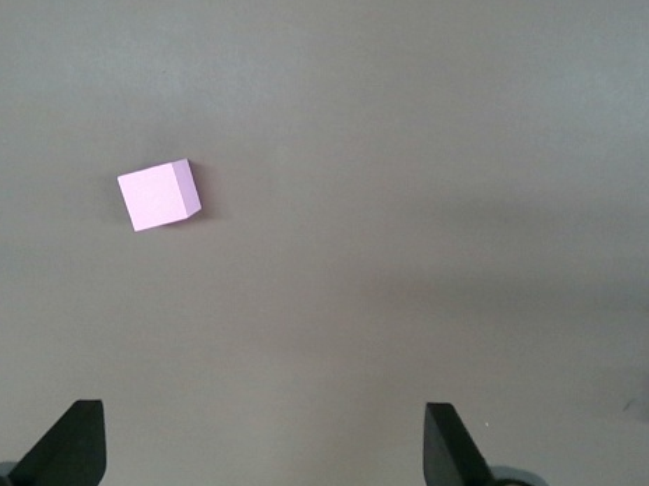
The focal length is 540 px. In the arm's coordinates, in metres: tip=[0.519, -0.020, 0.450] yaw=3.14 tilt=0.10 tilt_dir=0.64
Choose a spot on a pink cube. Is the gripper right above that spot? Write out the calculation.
Pink cube: at (161, 192)
Where the gripper would land: (322, 224)
Offset right in the picture ≈ -0.163 m
Offset up in the picture ≈ 0.044 m
Picture right, in the arm's axes = (cos(yaw), sin(yaw)) = (cos(3.14), sin(3.14)) = (-1.000, 0.002)
Picture up, in the arm's axes = (-sin(yaw), cos(yaw)) = (-0.002, -1.000)
Move = offset right · picture right + offset up · picture up = -0.163 · (-1.000, 0.002) + 0.044 · (-0.002, -1.000) = (0.163, -0.044) m
Goal = tip + move = (0.519, -0.020) + (0.163, -0.044) = (0.682, -0.064) m
Length of the move = √(0.163² + (-0.044)²) = 0.169 m
Lined up (within 0.02 m)? 0.169 ≥ 0.02, so no
